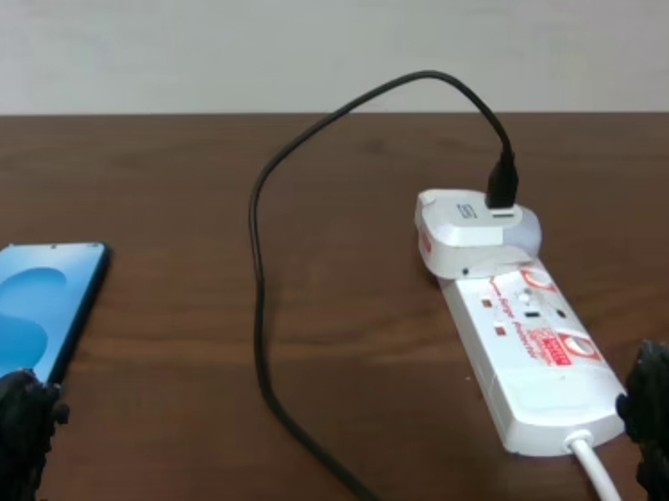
In the direction the gripper is pointing, how far off is the black plug?
roughly 0.246 m
Quick one: lateral offset from the jaws to the phone?
left: 0.173 m
In which lateral direction, left or right, does the black plug sit relative to the gripper?
right
How far in front of the tool tip does the phone sit along the gripper's axis, ignoring sideways offset?
roughly 0.202 m
